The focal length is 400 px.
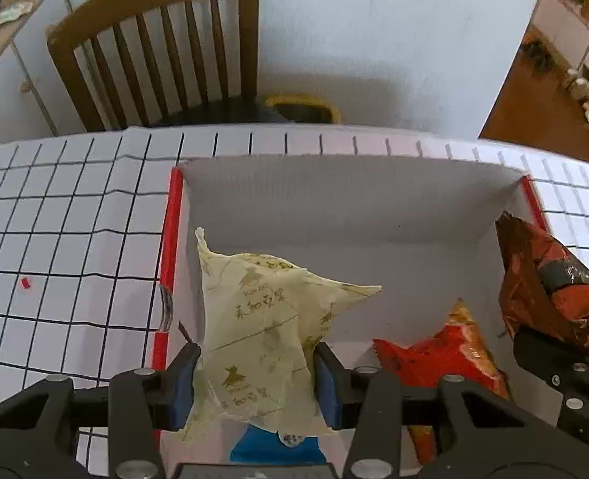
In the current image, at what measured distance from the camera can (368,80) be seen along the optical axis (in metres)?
1.142

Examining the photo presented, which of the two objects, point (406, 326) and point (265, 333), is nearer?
point (265, 333)

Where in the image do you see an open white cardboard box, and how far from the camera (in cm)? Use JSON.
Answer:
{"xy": [339, 190], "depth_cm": 30.7}

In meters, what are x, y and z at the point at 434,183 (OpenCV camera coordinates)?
(0.113, -0.045, 0.305)

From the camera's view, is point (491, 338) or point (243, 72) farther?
point (243, 72)

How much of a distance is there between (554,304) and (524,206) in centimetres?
16.7

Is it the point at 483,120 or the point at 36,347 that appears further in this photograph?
the point at 483,120

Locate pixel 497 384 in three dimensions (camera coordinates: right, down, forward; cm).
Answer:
(14.6, 9.9, 24.3)

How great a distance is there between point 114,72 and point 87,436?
752mm

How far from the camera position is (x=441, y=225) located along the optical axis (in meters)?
0.350

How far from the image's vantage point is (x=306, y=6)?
0.919m

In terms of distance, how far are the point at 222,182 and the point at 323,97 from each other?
39.43 inches

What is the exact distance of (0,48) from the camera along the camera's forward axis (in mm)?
529

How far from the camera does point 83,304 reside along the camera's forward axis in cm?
32.1

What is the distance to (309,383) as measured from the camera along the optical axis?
12.8 cm

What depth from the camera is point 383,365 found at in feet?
0.988

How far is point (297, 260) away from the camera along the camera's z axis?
13.98 inches

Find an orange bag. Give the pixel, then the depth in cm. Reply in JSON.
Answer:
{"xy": [446, 361], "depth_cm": 25.6}

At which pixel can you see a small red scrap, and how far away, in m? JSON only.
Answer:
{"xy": [25, 282], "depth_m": 0.323}

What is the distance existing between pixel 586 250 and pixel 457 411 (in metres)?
0.446
